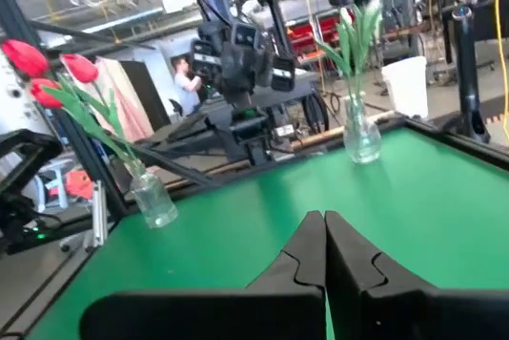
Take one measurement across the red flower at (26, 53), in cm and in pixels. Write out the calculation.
Actual size ≈ 3.2 cm
Opposite edges: (18, 67), (32, 46)
Apparent size = sqrt((32 - 18)^2 + (67 - 46)^2) = 25 px
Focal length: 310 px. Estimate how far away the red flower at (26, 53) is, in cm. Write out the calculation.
Depth = focal length * actual size / apparent size = 310 * 3.2 / 25 = 39.7 cm
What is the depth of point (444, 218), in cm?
39.6
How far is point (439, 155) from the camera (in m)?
0.566
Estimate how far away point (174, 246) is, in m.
0.536
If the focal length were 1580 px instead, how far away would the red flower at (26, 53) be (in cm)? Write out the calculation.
Depth = focal length * actual size / apparent size = 1580 * 3.2 / 25 = 202.2 cm
